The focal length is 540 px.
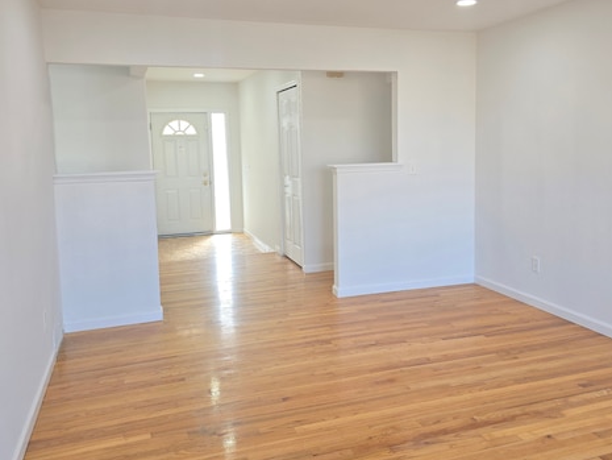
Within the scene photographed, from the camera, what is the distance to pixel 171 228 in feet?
28.9

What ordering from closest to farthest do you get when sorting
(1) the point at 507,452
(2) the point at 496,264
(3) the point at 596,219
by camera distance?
(1) the point at 507,452, (3) the point at 596,219, (2) the point at 496,264

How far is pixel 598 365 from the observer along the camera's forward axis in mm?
3285

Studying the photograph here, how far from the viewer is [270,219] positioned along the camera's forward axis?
739 centimetres

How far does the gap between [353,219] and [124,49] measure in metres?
2.37

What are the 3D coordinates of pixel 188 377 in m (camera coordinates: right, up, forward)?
(-0.71, -0.90, 3.38)

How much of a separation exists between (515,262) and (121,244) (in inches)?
131

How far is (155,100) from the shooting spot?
27.6 feet

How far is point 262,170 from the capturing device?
299 inches

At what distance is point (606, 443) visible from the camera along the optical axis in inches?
97.0

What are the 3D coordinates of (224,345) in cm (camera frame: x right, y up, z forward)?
(-57, -81, 389)

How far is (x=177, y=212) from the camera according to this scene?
8.80 m

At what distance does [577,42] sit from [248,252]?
4.75 m

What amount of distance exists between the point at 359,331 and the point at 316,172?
238cm

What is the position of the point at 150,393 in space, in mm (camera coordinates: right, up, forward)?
(-886, -933, 3194)

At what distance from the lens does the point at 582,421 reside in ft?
8.72

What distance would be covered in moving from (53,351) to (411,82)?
11.8 feet

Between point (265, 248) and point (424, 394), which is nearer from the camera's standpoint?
point (424, 394)

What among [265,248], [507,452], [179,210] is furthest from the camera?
[179,210]

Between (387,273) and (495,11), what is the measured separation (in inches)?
97.0

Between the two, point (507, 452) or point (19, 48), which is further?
point (19, 48)

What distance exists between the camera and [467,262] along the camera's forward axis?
5275mm
